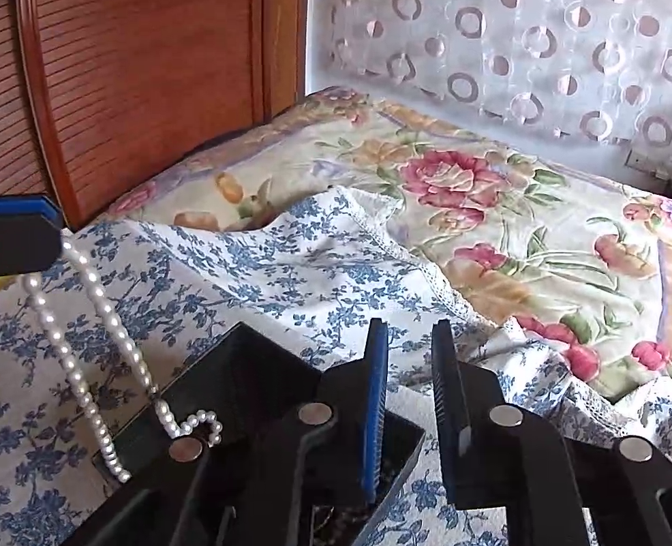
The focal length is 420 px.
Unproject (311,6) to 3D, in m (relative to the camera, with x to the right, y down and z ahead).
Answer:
(-0.183, -1.402, 1.918)

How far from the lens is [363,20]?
1831 mm

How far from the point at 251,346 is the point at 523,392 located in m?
0.407

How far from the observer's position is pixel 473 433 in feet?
0.248

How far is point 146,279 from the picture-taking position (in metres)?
0.360

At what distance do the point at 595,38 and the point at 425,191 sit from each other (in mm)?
1179

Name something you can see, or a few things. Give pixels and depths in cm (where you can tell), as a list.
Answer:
- blue-flowered cloth [3,384]
- pearls [70,361]
- black tray [248,371]: 25.9 cm

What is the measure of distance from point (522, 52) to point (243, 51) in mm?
1204

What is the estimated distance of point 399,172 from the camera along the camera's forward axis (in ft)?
3.440

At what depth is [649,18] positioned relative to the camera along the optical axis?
1096 mm

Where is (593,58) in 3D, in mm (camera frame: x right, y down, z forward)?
(1060, -897, 1353)

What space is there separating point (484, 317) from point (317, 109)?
868 millimetres

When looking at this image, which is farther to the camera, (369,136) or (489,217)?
(369,136)

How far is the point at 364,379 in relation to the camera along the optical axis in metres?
0.093

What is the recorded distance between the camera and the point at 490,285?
726 millimetres

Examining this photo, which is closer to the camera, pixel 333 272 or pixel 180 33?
pixel 333 272

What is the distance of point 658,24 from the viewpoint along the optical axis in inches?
42.65

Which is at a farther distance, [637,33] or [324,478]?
[637,33]
